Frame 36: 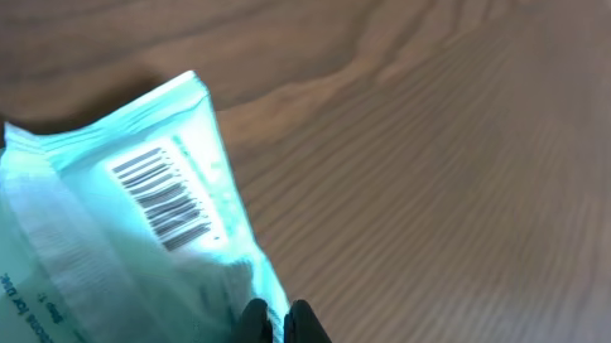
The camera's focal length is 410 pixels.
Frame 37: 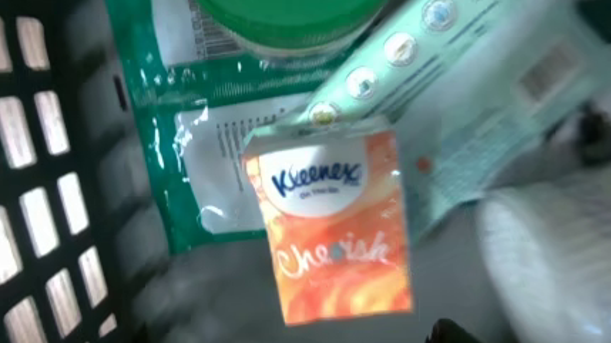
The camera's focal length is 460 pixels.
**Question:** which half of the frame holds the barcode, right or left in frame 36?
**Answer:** left

